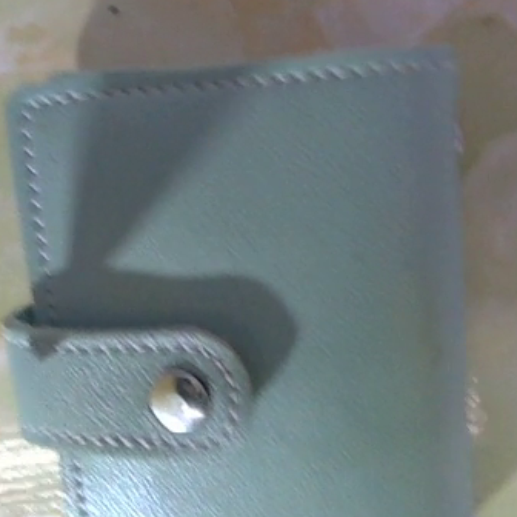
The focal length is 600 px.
Imagine wiping the image blank with a sideways stroke beginning at the left border. Does the metal stud vanish ahead of the centre point? Yes
If the metal stud were dragged vertically to the bottom of the photo, would the bottom-right quarter contain it? No
